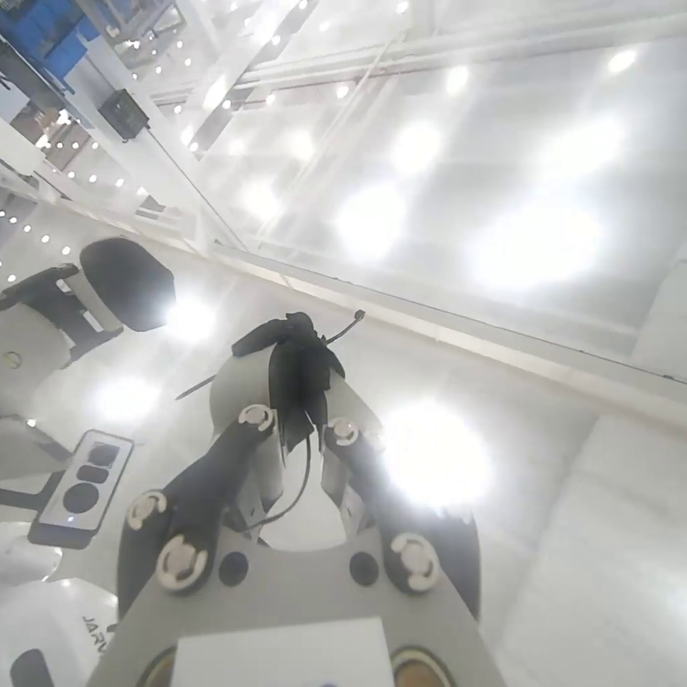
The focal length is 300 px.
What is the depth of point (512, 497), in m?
2.058
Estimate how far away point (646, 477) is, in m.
1.717
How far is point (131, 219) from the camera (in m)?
5.136
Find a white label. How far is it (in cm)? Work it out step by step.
Location: (336, 667)
Opposite edges: (175, 665), (390, 665)
Size in the image = 390 - 175 = 215 px
Physical size: about 3.7 cm
Depth = focal length * physical size / size in the image = 300 * 3.7 / 215 = 5.2 cm
